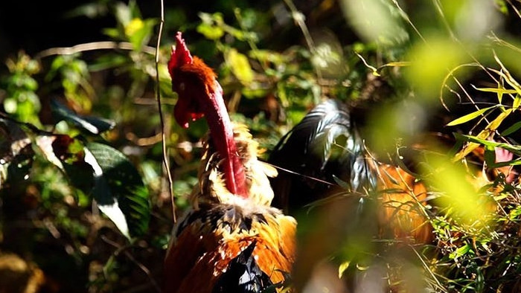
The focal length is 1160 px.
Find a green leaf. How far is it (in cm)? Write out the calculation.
Pixel: (119, 190)
Opposite edges: (96, 143), (141, 234)
Span in the image = √((141 - 96)² + (234 - 143)²) = 102 px
Actual span ≈ 14.8 cm
Distance = focal length · actual span / span in the image = 1160 · 14.8 / 102 = 168.3 cm
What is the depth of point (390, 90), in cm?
191.7
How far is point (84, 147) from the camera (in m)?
1.656
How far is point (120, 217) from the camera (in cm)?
165.9
